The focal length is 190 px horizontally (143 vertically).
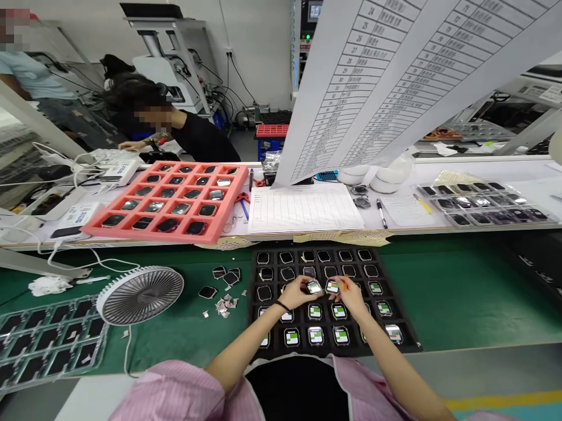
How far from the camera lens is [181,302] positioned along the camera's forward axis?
58.1cm

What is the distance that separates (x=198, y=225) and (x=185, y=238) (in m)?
0.049

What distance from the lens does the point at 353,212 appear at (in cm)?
50.9

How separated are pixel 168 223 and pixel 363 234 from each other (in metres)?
0.503

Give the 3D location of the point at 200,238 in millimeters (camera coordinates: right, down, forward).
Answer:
(-182, 85, 433)

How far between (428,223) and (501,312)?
1.548 feet

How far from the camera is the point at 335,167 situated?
0.802ft

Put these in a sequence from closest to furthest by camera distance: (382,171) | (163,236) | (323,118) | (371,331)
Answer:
1. (323,118)
2. (371,331)
3. (163,236)
4. (382,171)

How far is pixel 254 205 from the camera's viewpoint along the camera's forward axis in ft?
1.779

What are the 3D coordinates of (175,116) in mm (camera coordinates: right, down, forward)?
(-549, -647, 1008)

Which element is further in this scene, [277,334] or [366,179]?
[366,179]

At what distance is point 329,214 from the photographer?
50.2 centimetres

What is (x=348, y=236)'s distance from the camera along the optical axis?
19.88 inches

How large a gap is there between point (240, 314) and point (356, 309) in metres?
0.343

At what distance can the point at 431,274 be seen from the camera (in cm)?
58.2

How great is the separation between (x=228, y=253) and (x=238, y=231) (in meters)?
0.305

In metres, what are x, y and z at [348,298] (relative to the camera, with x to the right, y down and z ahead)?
(0.159, 0.275, 0.429)

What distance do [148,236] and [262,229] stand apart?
0.264 meters

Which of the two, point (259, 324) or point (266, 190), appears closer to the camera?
point (259, 324)

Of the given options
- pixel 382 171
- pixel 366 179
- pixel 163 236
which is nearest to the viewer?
pixel 163 236

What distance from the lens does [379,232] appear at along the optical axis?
479 millimetres

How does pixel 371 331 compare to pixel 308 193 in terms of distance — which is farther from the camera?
pixel 308 193

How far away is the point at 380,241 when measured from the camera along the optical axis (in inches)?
20.89
